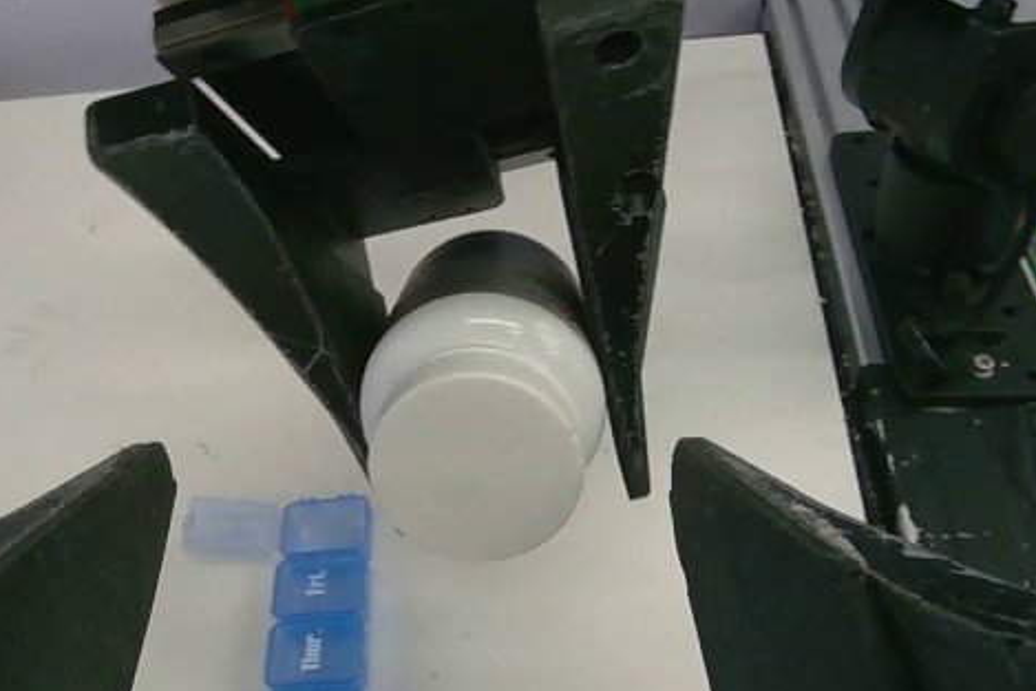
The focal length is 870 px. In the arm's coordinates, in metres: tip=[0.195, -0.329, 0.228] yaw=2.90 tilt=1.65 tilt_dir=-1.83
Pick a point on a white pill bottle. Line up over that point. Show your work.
White pill bottle: pixel (484, 387)
Spot straight below the gripper: (421, 470)
Gap right in the image ≈ 0.014 m
Gap up in the image ≈ 0.007 m
Image right, in the arm's axes = (cos(yaw), sin(yaw)) = (cos(2.90), sin(2.90)) = (-0.971, 0.239)
Image up, in the arm's axes = (-sin(yaw), cos(yaw)) = (-0.239, -0.971)
Move = gap right · image right + gap up · image up = 0.014 · (-0.971, 0.239) + 0.007 · (-0.239, -0.971) = (-0.015, -0.003) m
Goal = tip + move = (0.195, -0.329) + (-0.015, -0.003) = (0.180, -0.332) m
Length of the move = √((-0.015)² + (-0.003)²) = 0.015 m
Already lined up (within 0.02 m)? 0.015 < 0.02, so yes
